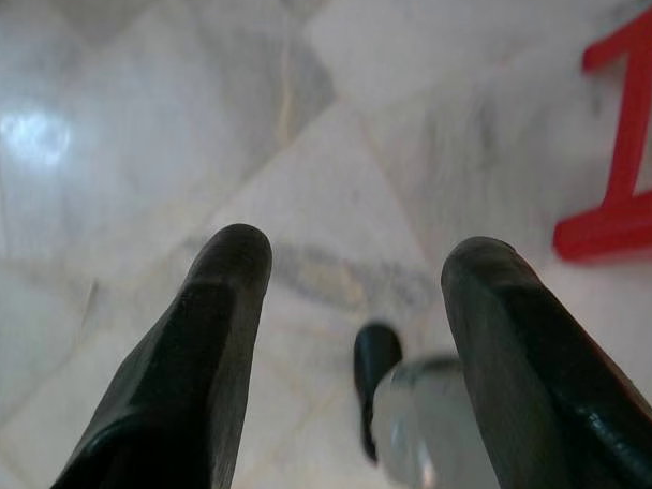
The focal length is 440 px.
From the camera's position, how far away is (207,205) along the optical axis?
2.180 feet

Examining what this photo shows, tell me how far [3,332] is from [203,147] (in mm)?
418

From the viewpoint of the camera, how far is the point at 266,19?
0.69 m

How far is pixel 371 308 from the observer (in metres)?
0.64

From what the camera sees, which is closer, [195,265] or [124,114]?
[195,265]

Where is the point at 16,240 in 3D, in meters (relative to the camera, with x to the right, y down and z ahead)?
(-0.485, -0.006, 0.671)

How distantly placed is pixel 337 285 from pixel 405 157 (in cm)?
22.1

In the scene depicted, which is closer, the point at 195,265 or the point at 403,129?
the point at 195,265

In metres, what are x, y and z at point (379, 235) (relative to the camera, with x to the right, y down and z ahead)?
(0.078, -0.014, 0.652)

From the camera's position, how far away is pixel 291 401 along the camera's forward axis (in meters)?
0.63

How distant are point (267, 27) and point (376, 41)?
0.575ft

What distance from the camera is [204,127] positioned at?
2.213ft

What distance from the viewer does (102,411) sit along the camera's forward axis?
0.194ft

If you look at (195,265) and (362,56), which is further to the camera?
(362,56)

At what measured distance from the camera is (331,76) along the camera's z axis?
2.213ft

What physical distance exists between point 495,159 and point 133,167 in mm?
559

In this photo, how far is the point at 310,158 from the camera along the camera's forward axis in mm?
665

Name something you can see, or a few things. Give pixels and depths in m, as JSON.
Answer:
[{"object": "red stool leg", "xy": [622, 145], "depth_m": 0.544}]
